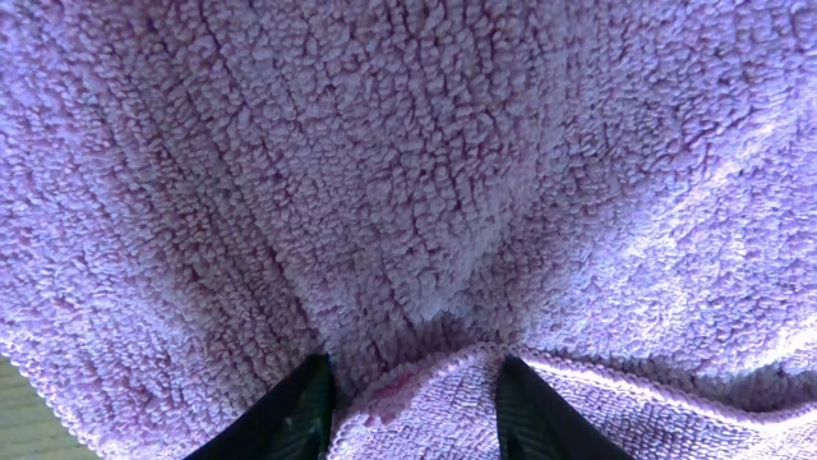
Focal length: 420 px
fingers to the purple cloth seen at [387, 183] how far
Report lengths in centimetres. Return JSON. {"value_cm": 4.8}
